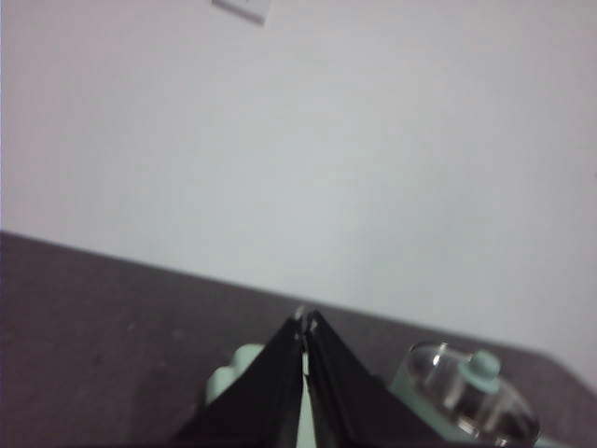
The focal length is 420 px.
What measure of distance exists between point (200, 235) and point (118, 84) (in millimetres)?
285

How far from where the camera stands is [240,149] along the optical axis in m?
0.748

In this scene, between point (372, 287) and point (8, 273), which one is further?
point (372, 287)

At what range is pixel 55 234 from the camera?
0.726 meters

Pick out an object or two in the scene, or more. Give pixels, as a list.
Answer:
- lid (473, 401)

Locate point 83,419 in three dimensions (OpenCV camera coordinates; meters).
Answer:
(-0.230, 0.202, 0.440)

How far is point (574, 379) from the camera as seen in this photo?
3.223 ft

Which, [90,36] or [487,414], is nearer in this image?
[487,414]

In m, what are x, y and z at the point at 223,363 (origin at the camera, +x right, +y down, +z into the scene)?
(-0.116, 0.197, 0.603)

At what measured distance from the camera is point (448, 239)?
91.9 centimetres

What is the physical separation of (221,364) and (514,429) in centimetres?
37.8

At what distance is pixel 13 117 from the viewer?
64.9 centimetres

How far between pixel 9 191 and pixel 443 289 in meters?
0.861

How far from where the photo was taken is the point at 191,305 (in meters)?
0.707

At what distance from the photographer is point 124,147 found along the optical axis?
0.702 metres

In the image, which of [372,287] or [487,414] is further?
[372,287]

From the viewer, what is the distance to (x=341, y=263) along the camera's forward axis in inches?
34.59

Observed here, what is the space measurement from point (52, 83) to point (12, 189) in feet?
0.602
